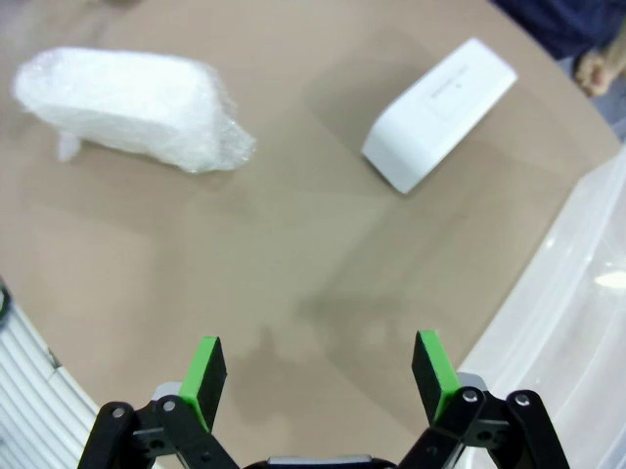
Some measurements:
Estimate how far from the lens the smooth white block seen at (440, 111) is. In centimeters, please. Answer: 21.8 cm
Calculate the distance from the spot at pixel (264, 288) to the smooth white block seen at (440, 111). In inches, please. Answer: 7.1 in
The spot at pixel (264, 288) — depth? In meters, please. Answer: 0.269 m
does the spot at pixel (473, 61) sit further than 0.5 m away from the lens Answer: No
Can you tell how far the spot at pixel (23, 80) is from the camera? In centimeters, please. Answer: 18.7 cm
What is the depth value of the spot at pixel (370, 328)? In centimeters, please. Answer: 27.1 cm
